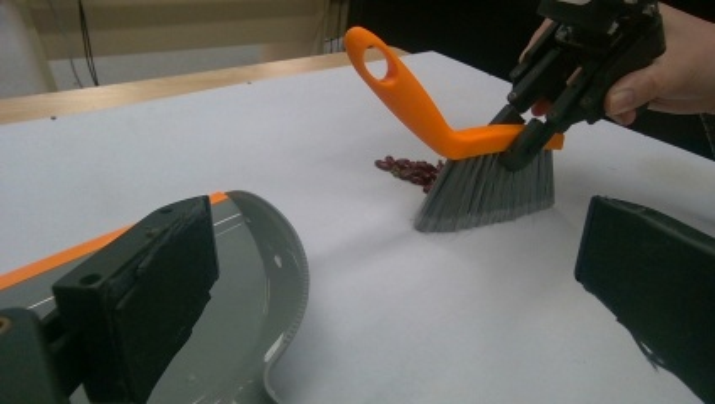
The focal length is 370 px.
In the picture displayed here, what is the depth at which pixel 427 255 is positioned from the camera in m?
0.26

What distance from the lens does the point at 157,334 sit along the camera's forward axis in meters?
0.07

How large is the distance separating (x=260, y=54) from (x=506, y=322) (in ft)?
5.49

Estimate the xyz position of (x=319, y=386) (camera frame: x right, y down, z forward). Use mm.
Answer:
(-17, 90, 176)

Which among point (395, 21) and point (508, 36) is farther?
point (395, 21)

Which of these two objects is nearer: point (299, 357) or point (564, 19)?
point (299, 357)

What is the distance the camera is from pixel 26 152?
0.917 feet

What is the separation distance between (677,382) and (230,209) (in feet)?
0.95

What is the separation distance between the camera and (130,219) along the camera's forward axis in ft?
0.79

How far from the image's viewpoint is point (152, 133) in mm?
326

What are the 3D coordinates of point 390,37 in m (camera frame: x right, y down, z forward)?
(0.127, -0.600, 1.335)

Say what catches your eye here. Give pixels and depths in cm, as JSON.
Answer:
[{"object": "grey bristles", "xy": [488, 192], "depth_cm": 28.5}, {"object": "beans", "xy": [410, 170], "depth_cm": 33.9}, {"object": "dustpan", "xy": [260, 285], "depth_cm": 21.3}]

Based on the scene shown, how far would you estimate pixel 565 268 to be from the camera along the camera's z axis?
10.54 inches

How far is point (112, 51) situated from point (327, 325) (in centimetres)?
151.0

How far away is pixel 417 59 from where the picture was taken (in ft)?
2.11

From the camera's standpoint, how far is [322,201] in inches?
11.31

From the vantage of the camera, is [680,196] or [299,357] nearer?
[299,357]

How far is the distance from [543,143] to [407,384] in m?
0.19
